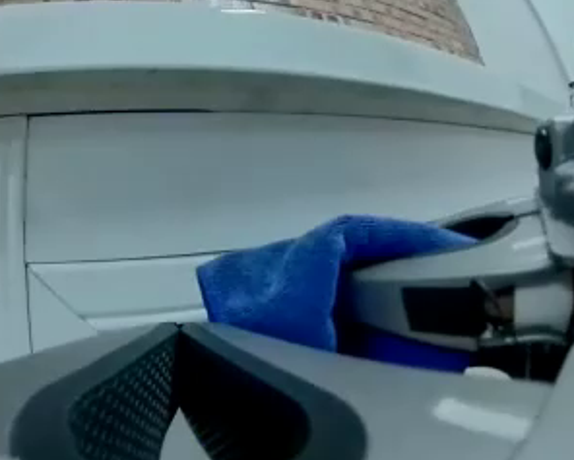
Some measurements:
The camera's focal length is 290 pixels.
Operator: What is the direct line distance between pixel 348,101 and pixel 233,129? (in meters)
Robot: 0.086
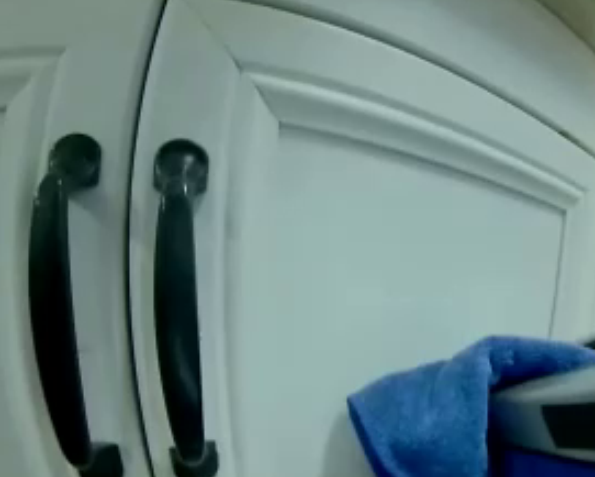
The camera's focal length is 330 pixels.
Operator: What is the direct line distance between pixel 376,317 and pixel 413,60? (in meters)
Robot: 0.122
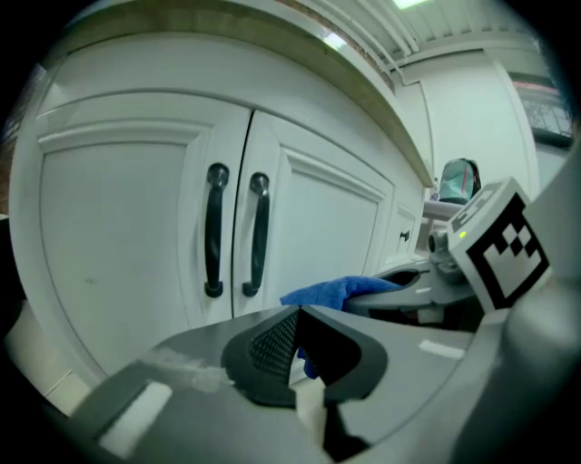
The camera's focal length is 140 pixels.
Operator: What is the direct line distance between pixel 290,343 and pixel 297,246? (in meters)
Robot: 0.102
